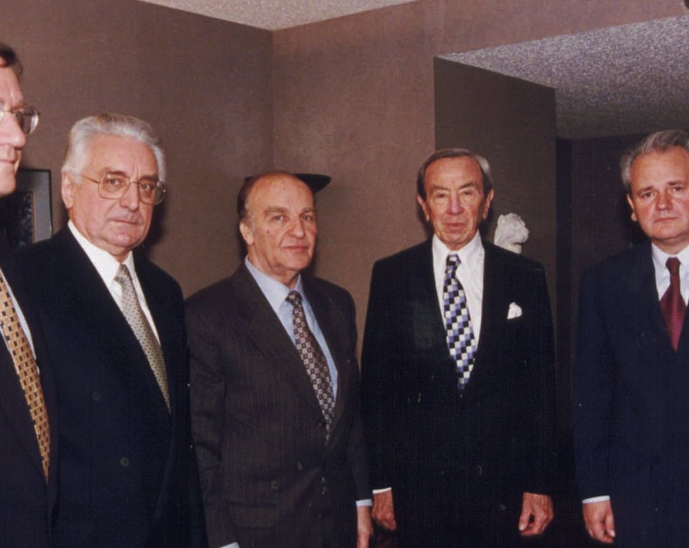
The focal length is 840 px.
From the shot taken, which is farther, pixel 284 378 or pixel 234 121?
pixel 234 121

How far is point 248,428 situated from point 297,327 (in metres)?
0.36

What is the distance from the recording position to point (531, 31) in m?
3.75

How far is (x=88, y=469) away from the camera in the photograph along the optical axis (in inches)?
77.0

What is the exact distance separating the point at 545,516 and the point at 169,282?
1.46 meters

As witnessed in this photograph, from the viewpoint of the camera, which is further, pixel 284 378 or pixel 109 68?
pixel 109 68

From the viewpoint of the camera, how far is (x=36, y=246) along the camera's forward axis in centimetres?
211

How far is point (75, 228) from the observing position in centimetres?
217

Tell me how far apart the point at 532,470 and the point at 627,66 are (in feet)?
7.98

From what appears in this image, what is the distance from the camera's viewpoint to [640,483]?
2488mm

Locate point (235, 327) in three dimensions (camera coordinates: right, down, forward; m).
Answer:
(-0.33, 0.16, 2.48)

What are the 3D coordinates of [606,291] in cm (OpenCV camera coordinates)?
(81, 6, 263)

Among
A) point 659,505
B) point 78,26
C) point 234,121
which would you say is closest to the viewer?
point 659,505

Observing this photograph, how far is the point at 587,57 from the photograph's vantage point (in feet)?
13.4

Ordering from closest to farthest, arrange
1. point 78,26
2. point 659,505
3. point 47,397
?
point 47,397 < point 659,505 < point 78,26

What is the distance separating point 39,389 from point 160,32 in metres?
2.65

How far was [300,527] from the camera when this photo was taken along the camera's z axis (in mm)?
2451

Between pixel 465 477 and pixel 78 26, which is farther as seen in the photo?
pixel 78 26

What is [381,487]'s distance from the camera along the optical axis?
9.56 ft

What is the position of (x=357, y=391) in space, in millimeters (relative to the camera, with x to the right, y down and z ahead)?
(44, 393, 2766)

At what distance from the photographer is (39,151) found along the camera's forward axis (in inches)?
138

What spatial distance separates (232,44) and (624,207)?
4189 millimetres

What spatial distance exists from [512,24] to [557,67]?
63 cm
